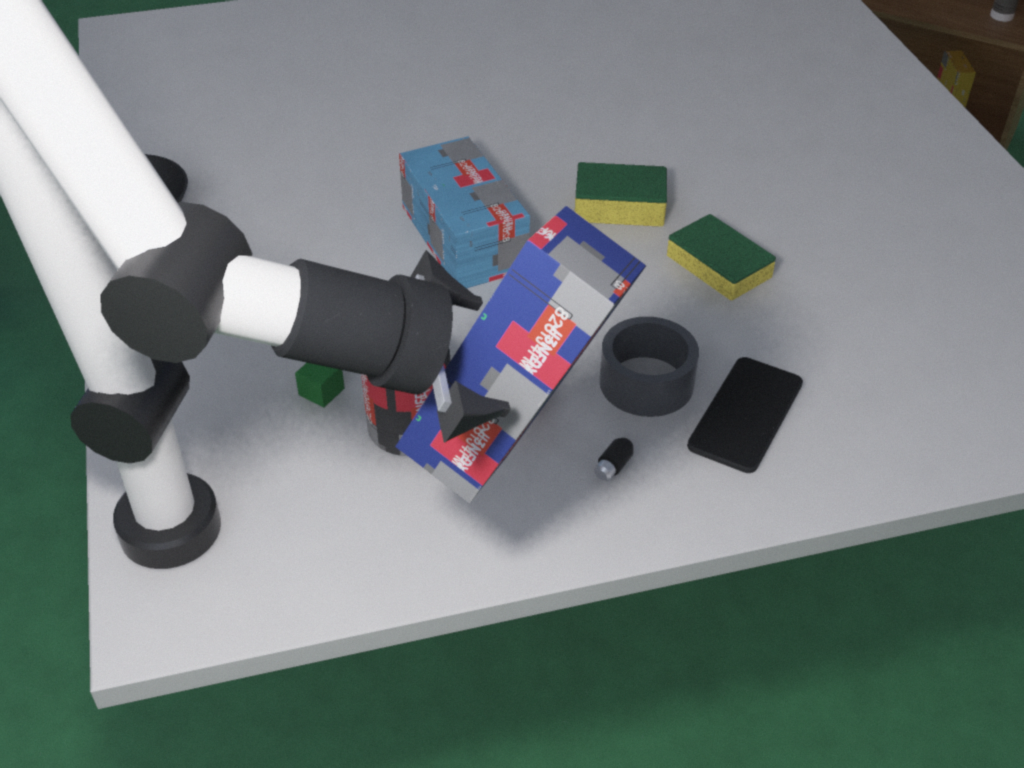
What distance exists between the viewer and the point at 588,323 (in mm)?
801

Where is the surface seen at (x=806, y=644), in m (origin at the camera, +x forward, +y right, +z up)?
(1.814, 0.435, -0.385)

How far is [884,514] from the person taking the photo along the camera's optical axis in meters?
1.132

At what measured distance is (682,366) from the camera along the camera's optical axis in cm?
120.2

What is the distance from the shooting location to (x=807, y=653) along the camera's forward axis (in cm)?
180.3

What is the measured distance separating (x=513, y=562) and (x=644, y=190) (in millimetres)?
531

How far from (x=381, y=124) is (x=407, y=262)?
0.289 meters

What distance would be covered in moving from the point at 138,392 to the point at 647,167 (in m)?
0.722

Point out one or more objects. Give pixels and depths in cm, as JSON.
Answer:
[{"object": "plug", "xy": [614, 458], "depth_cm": 114.9}, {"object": "box", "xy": [524, 345], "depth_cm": 82.8}]

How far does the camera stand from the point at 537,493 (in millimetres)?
1148

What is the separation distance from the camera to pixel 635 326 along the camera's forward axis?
1.248 m

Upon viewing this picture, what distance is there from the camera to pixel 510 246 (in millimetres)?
1345

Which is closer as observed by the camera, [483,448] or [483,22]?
[483,448]

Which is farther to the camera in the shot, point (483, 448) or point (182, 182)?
point (182, 182)

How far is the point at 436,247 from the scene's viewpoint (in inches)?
54.37

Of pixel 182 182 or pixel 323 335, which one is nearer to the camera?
pixel 323 335

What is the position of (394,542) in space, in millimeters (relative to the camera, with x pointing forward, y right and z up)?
(1106, -106, -143)

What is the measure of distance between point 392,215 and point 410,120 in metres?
0.206
